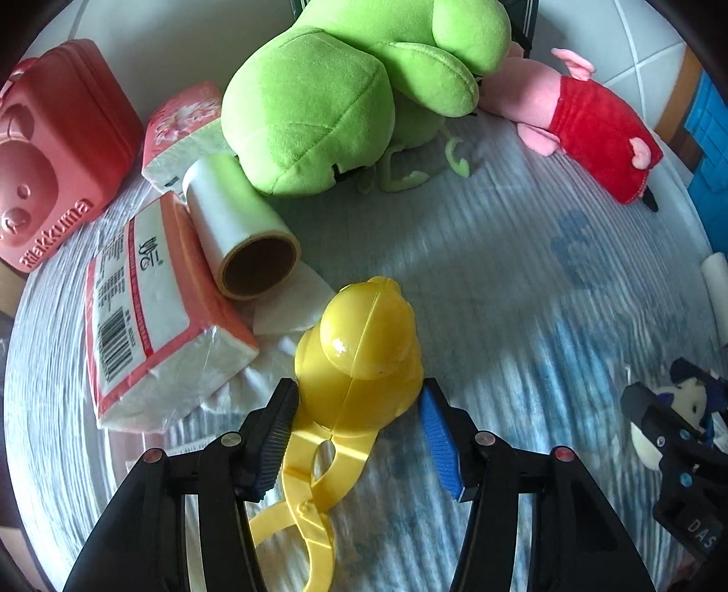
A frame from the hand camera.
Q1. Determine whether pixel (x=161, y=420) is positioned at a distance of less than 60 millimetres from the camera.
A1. no

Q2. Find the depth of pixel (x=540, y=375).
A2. 120 millimetres

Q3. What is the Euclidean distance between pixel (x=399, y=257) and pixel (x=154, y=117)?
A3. 275 millimetres

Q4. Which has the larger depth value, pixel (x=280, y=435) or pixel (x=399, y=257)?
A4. pixel (x=399, y=257)

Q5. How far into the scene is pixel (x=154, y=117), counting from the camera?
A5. 169 millimetres

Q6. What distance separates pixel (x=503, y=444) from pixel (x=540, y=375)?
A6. 74 millimetres

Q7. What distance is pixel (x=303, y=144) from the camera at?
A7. 107 millimetres

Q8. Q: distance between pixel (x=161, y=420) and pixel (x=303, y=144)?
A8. 148 millimetres

